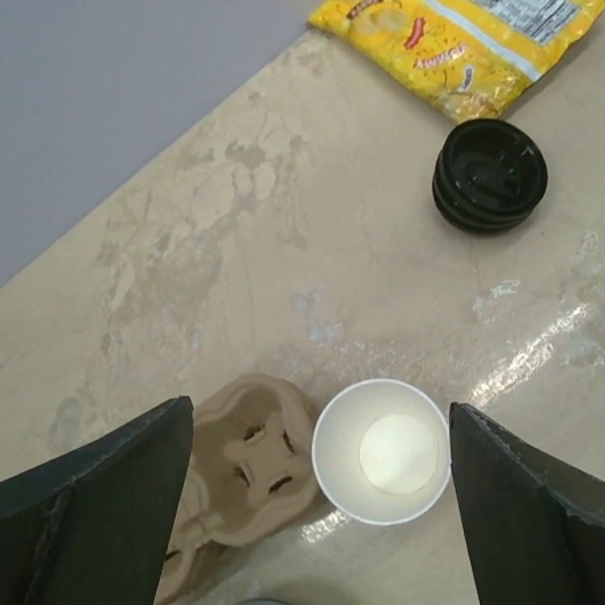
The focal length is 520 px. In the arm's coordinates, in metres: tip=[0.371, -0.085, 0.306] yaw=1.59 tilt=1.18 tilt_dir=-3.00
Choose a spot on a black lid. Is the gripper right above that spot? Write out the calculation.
Black lid: pixel (491, 176)
Going straight down, the gripper lands at: (426, 463)
Offset right in the image ≈ 0.066 m
Offset up in the image ≈ 0.228 m
Image right, in the arm's axes = (cos(yaw), sin(yaw)) = (cos(1.59), sin(1.59)) = (-0.019, 1.000)
Image up, in the arm's axes = (-sin(yaw), cos(yaw)) = (-1.000, -0.019)
Move = offset right × image right + offset up × image up = 0.066 × (-0.019, 1.000) + 0.228 × (-1.000, -0.019) = (-0.229, 0.062) m
Goal = tip + move = (0.371, -0.085) + (-0.229, 0.062) = (0.142, -0.023) m
Length of the move = √((-0.229)² + 0.062²) = 0.237 m
Lined up (within 0.02 m)? 0.237 ≥ 0.02, so no
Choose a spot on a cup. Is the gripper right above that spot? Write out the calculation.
Cup: pixel (381, 453)
Going straight down, the gripper lands at: (426, 463)
Offset right in the image ≈ -0.034 m
Offset up in the image ≈ 0.008 m
Image right, in the arm's axes = (cos(yaw), sin(yaw)) = (cos(1.59), sin(1.59)) = (-0.019, 1.000)
Image up, in the arm's axes = (-sin(yaw), cos(yaw)) = (-1.000, -0.019)
Move = offset right × image right + offset up × image up = -0.034 × (-0.019, 1.000) + 0.008 × (-1.000, -0.019) = (-0.007, -0.034) m
Goal = tip + move = (0.371, -0.085) + (-0.007, -0.034) = (0.364, -0.119) m
Length of the move = √((-0.007)² + (-0.034)²) = 0.035 m
Lined up (within 0.02 m)? 0.035 ≥ 0.02, so no
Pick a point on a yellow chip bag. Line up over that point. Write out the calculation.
Yellow chip bag: pixel (464, 53)
Going straight down, the gripper lands at: (426, 463)
Offset right in the image ≈ 0.054 m
Offset up in the image ≈ 0.362 m
Image right, in the arm's axes = (cos(yaw), sin(yaw)) = (cos(1.59), sin(1.59)) = (-0.019, 1.000)
Image up, in the arm's axes = (-sin(yaw), cos(yaw)) = (-1.000, -0.019)
Move = offset right × image right + offset up × image up = 0.054 × (-0.019, 1.000) + 0.362 × (-1.000, -0.019) = (-0.363, 0.047) m
Goal = tip + move = (0.371, -0.085) + (-0.363, 0.047) = (0.008, -0.038) m
Length of the move = √((-0.363)² + 0.047²) = 0.366 m
Lined up already (within 0.02 m)? 0.366 ≥ 0.02, so no
